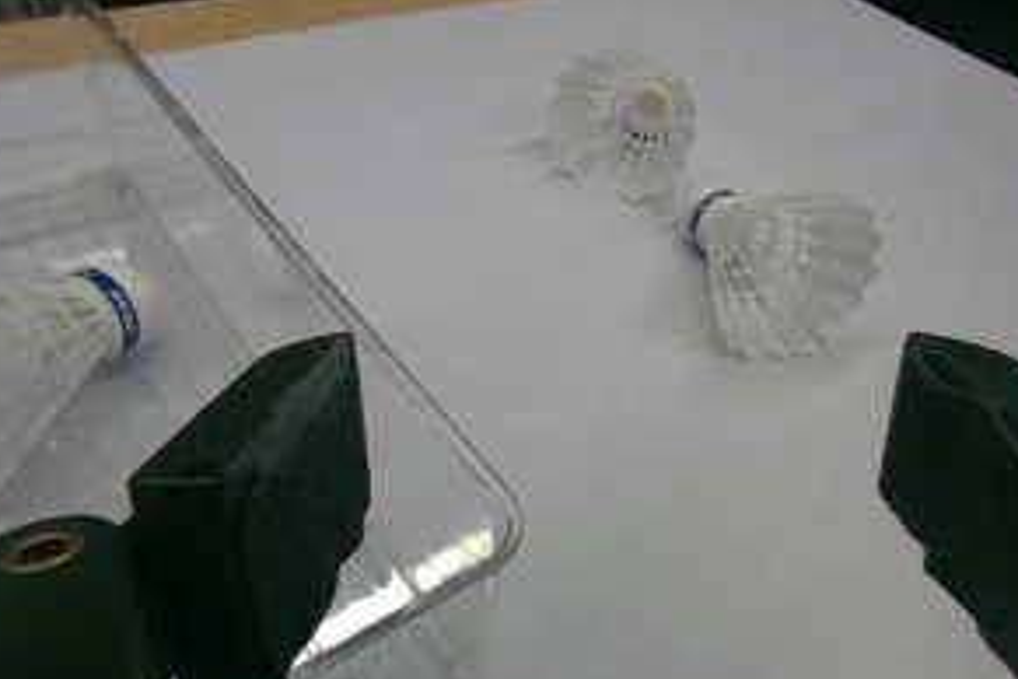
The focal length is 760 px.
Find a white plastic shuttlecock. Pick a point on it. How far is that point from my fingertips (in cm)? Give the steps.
Where the fingertips would meet: at (607, 380), depth ≈ 10.8 cm
White plastic shuttlecock: at (788, 246), depth ≈ 28.4 cm
Ahead = object depth - fingertip depth = 28.4 - 10.8 = 17.6 cm
Right of the fingertips ≈ 7.6 cm
Down from the fingertips ≈ -5.8 cm
Total distance = sqrt(ahead^2 + right^2 + down^2) = sqrt(17.6^2 + 7.6^2 + (-5.8)^2) = 20.0 cm
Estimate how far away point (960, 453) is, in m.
0.085
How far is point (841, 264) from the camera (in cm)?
28.1
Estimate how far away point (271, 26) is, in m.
0.436
